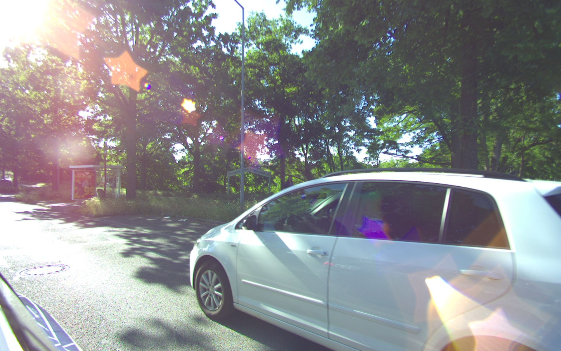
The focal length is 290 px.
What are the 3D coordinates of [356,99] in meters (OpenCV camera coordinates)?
(1.28, -1.16, 4.65)

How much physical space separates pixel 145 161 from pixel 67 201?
38.8 feet

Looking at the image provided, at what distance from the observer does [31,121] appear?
21.3 m

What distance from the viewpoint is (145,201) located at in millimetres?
14951

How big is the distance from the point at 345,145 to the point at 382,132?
416 centimetres

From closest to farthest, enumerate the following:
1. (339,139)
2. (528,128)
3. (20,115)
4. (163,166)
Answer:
1. (339,139)
2. (20,115)
3. (528,128)
4. (163,166)

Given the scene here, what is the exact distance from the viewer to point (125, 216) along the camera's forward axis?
12.7 meters

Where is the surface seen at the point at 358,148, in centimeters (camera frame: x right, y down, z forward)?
(596, -184, 2114)

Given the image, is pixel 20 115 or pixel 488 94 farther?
pixel 20 115

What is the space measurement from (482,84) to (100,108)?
2759cm

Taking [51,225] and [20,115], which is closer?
[51,225]

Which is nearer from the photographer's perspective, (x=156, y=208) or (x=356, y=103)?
(x=356, y=103)

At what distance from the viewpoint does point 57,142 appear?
24.9 m

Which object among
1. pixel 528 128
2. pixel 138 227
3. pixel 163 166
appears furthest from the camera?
pixel 163 166

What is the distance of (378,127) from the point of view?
2687cm

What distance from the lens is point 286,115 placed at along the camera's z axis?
15.1 meters

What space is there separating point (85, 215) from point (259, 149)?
918 centimetres

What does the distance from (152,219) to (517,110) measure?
11994 millimetres

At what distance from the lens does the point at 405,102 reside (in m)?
8.11

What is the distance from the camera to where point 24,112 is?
22.3 metres

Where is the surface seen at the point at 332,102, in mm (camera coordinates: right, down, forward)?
(1069, -1310, 5496)

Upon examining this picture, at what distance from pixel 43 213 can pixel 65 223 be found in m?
4.92

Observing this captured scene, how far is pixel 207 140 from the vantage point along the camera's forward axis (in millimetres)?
25367
